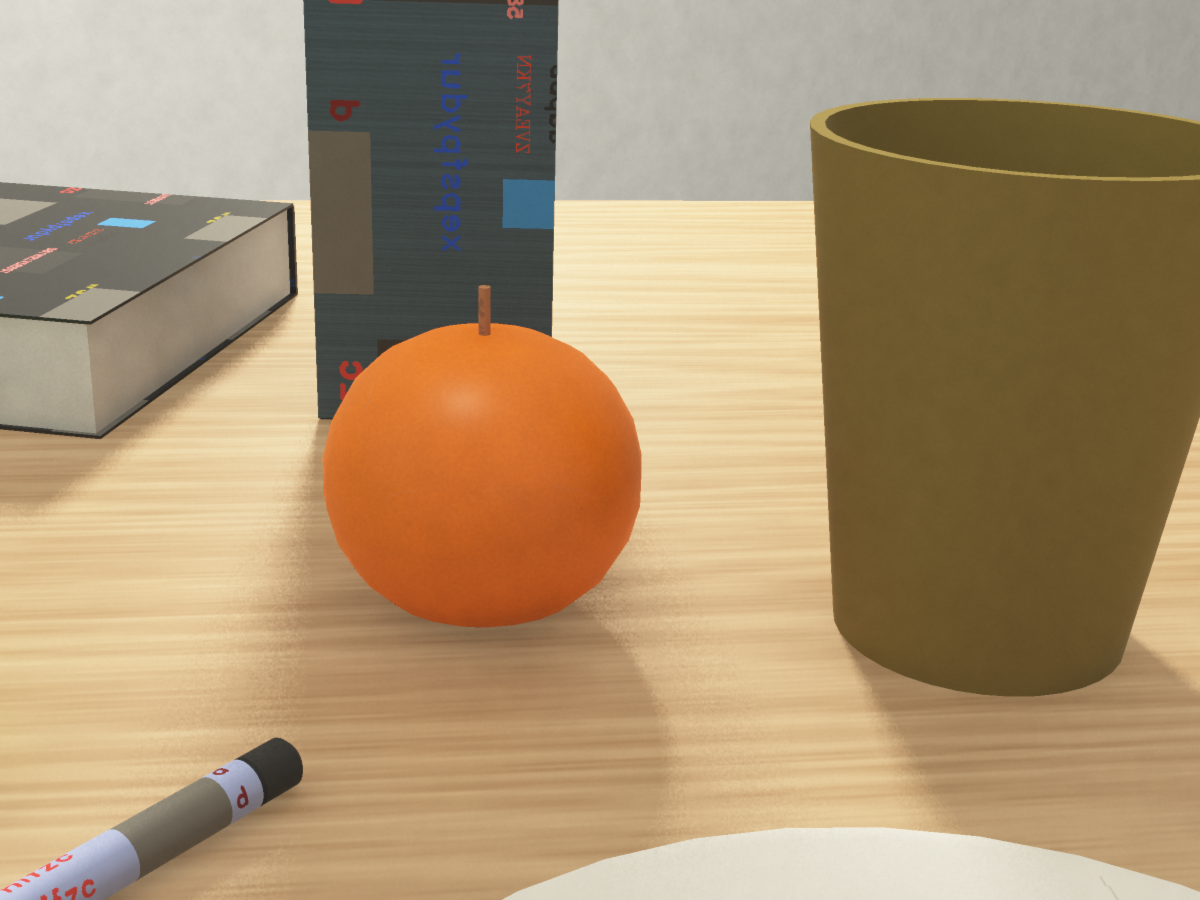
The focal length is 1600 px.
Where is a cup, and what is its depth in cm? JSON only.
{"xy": [1003, 378], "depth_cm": 29.3}
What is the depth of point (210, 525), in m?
0.392
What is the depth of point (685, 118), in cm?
372.3
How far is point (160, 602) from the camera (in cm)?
35.2
